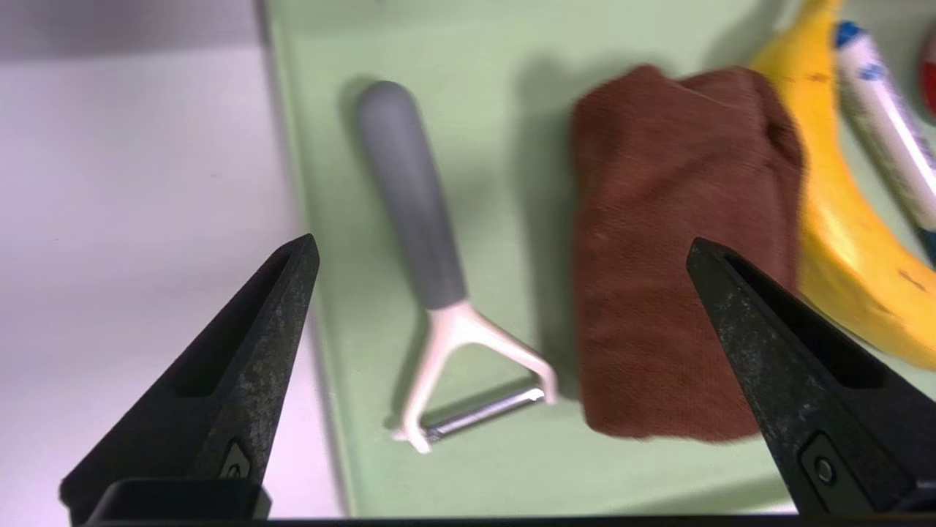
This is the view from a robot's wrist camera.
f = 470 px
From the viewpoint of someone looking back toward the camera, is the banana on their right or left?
Left.
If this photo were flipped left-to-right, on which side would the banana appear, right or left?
Left.
